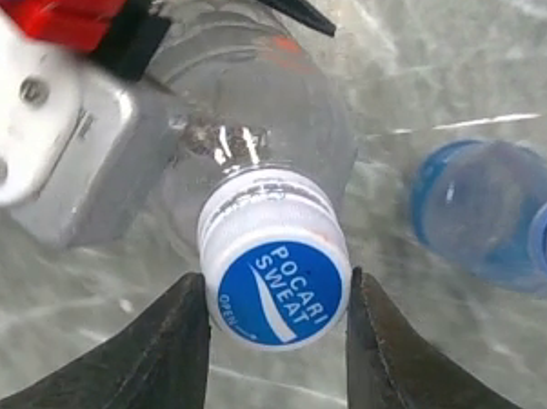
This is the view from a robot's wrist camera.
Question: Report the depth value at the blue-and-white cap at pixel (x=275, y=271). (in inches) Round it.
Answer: 5

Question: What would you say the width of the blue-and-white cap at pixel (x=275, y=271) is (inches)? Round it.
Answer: 1

